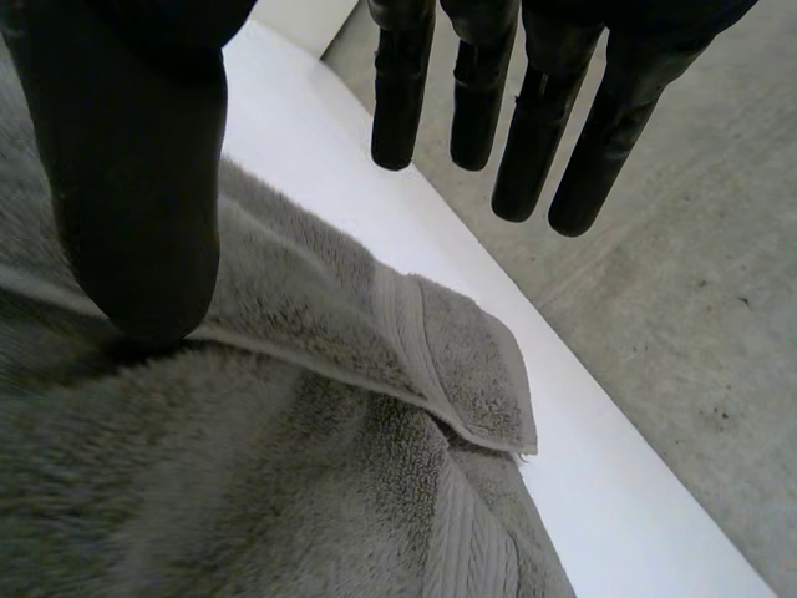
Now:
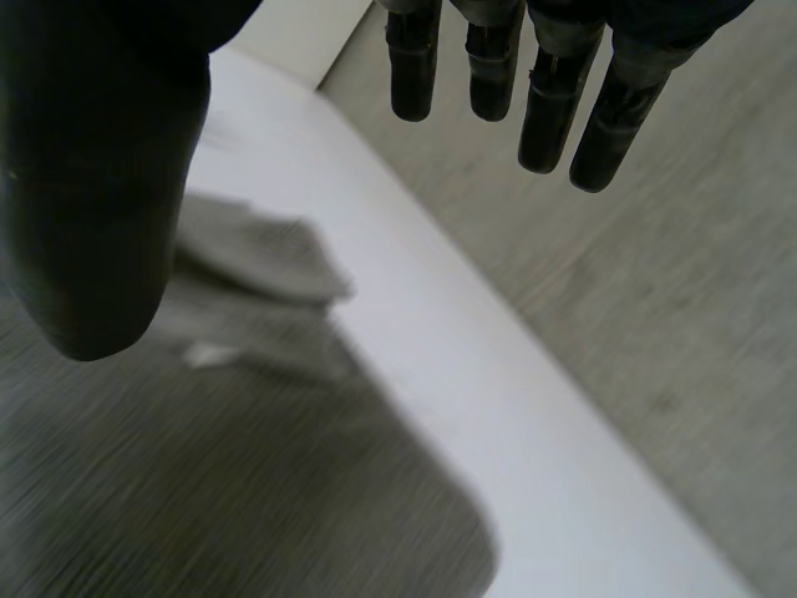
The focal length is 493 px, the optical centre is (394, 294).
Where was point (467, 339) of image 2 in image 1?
[561, 392]
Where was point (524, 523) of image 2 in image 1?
out of view
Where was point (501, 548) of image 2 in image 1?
out of view
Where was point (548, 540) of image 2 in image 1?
out of view
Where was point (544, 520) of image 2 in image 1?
out of view
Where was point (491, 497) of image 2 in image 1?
out of view
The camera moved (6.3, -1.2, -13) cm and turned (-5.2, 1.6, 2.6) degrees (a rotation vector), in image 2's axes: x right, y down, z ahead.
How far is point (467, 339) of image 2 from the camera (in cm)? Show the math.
In image 1: (561, 392)
Lens distortion: small
With the camera's turn undone = (561, 392) rotated by (5.2, -1.6, -2.6) degrees = (547, 338)
Shift in x = 547 - 467 = 80 px
Pixels from centre = 547 - 394 = 153 px
Depth = (focal length * move right - pixels from centre * move ahead) / shift = (493 * 6.3 - 153 * (-13)) / 80 = (3105.9 - (-1989)) / 80 = 5094.9 / 80 = 63.7 cm
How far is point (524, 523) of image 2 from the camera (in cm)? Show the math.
In image 1: out of view, so can't triangulate
Estimated depth ~ 48.7 cm
